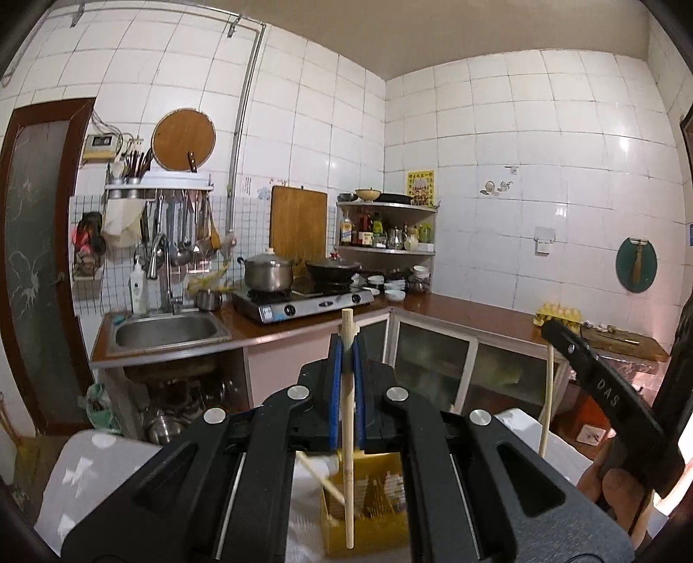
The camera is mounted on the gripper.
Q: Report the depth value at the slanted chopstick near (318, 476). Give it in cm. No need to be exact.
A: ~24 cm
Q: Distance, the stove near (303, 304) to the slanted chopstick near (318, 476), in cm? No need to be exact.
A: ~99 cm
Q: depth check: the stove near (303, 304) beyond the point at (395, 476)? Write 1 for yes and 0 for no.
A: 1
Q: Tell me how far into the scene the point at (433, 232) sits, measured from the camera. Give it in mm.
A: ~1952 mm
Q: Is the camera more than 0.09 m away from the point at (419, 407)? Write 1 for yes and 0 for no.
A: 0
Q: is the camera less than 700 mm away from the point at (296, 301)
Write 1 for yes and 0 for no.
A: 0
